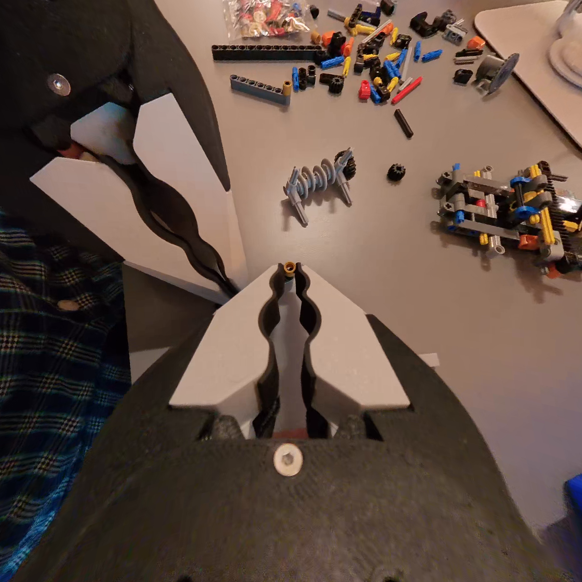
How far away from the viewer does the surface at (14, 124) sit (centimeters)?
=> ~8.3 centimeters
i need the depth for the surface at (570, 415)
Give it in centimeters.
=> ~15.5 centimeters
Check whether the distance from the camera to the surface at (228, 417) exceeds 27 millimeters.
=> yes
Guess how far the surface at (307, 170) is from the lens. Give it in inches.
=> ~7.0 inches
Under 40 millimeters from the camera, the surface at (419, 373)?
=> no
